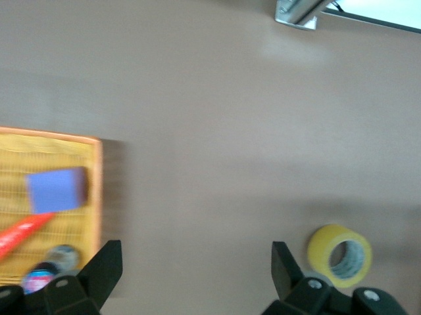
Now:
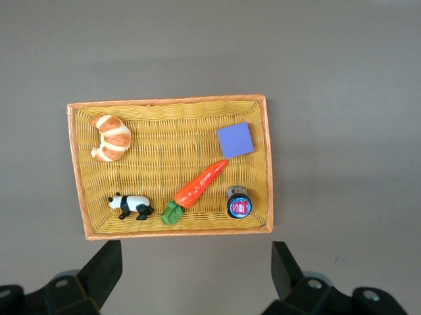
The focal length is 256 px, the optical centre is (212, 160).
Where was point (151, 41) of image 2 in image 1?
out of view
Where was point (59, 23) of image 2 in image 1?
out of view
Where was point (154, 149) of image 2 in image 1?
out of view
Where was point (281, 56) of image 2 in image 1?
[144, 92]
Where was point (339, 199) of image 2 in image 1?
[198, 271]
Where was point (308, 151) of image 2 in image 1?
[167, 210]
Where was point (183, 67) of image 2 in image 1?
[13, 84]
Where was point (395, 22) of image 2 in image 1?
[278, 79]
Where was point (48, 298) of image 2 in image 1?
on the gripper
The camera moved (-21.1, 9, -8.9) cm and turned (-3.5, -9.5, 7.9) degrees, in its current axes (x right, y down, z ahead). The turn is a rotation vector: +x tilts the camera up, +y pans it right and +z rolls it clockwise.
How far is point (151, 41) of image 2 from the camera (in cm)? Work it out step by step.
In image 1: out of view, so can't triangulate
Estimated depth ≈ 54.5 cm
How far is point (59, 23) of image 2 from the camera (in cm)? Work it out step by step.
In image 1: out of view, so can't triangulate
Estimated depth ≈ 53.9 cm
